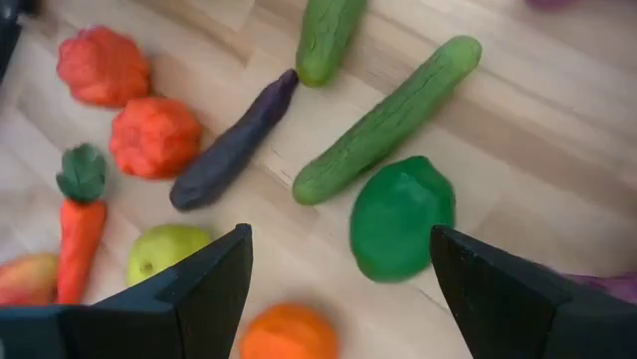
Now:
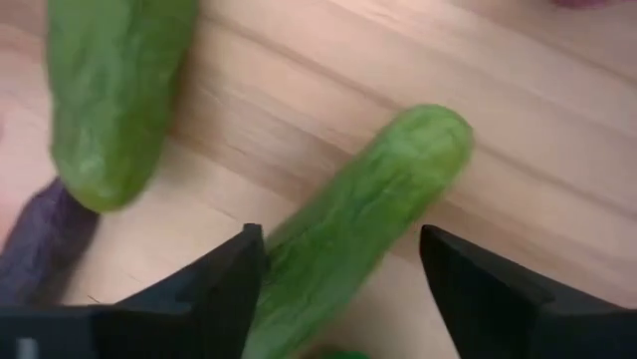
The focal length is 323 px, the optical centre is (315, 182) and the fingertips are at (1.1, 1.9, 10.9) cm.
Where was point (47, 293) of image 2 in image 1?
[257, 138]
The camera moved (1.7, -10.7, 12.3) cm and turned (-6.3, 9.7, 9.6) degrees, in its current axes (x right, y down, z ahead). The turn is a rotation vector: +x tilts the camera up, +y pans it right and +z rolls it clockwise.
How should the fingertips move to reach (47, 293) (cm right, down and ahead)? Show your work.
Match in image 1: (257, 138)
Lens distortion: small
Corrected for the turn = (257, 138) rotated by (6.3, -9.7, -9.6) degrees = (186, 114)
Disparity in y = 114 - 293 = -179 px
Pixels from centre = 114 - 182 = -68 px
Depth = (focal length * move down - pixels from centre * move ahead) / disparity = (323 * (-10.7) - (-68) * 12.3) / (-179) = (-3456.1 - (-836.4)) / (-179) = -2619.7 / (-179) = 14.6 cm
Right of the camera: about -12.3 cm
Down from the camera: about 5.1 cm
Offset = (right, down, depth) - fingertips = (-12.3, 5.1, 14.6) - (1.1, 1.9, 10.9) = (-13.4, 3.2, 3.7) cm
Would closing now pinch that exact spot? no
